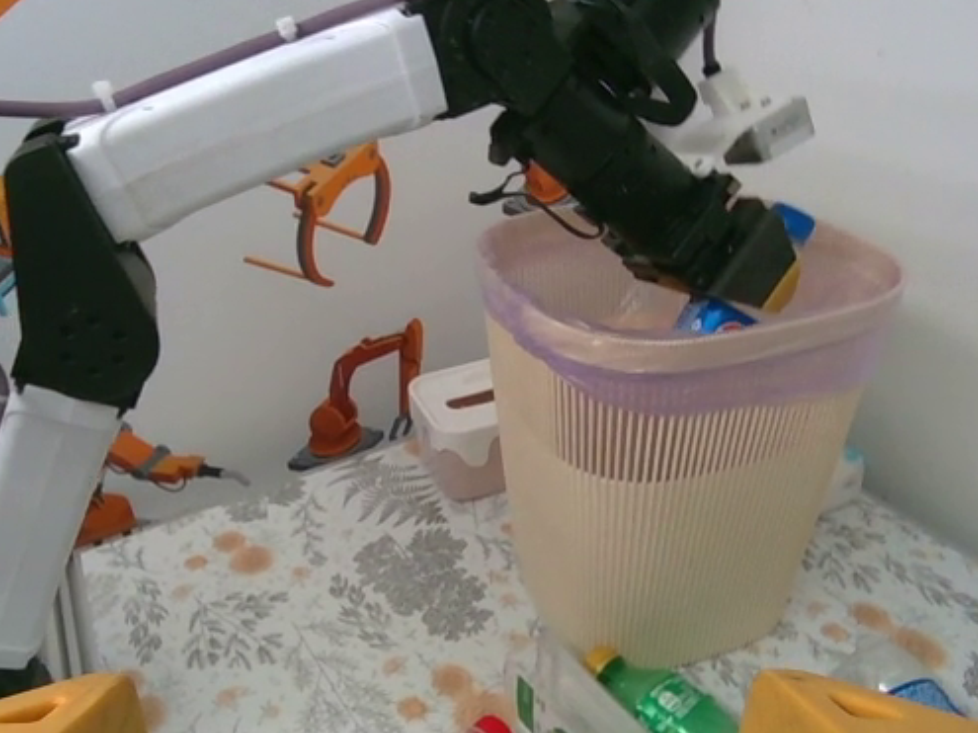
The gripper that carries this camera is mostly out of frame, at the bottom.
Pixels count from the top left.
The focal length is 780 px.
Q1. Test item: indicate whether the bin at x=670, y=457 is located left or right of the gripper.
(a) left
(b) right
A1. b

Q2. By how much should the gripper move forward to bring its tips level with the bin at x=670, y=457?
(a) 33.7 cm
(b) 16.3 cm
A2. a

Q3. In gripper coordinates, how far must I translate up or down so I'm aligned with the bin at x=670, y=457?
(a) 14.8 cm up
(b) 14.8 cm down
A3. b

